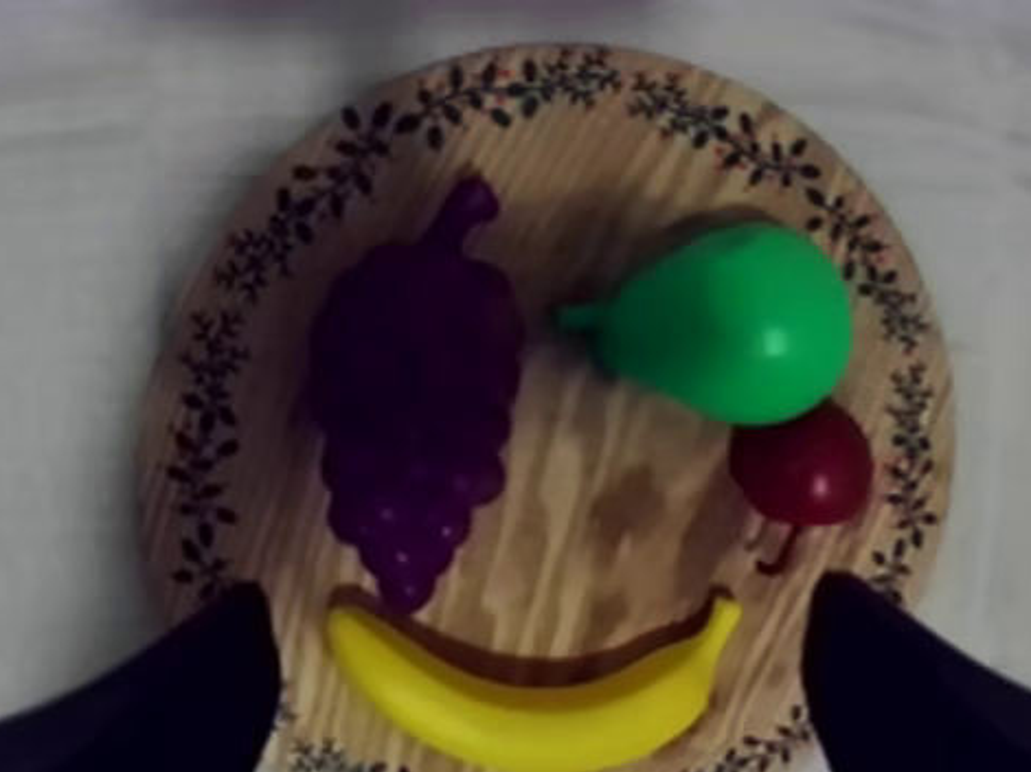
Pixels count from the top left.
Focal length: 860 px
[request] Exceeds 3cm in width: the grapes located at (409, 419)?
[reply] Yes
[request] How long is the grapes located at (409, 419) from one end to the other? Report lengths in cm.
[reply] Approximately 11.8cm.
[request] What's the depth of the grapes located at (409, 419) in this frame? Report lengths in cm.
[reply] Maybe 23.3cm.
